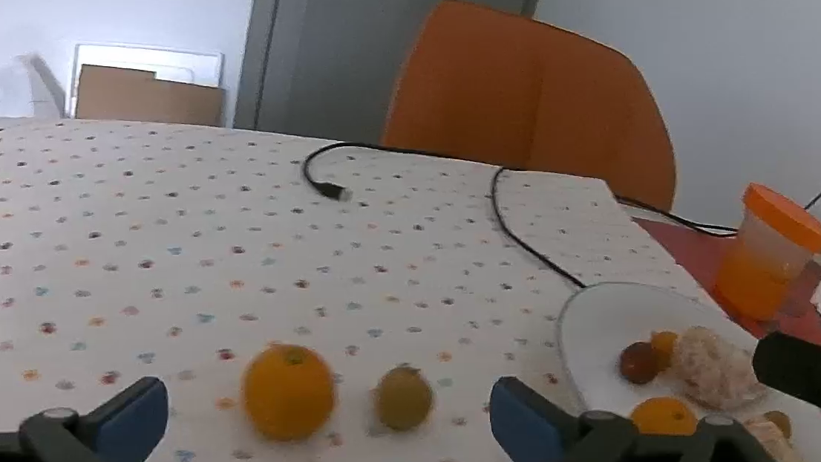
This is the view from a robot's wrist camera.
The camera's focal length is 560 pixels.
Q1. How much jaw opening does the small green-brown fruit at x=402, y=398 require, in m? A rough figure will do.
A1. about 0.03 m

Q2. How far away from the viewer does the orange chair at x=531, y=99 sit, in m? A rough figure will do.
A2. about 0.75 m

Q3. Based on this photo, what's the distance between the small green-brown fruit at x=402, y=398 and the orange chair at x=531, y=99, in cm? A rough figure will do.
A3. about 64 cm

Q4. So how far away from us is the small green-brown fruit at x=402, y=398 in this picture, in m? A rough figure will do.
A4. about 0.24 m

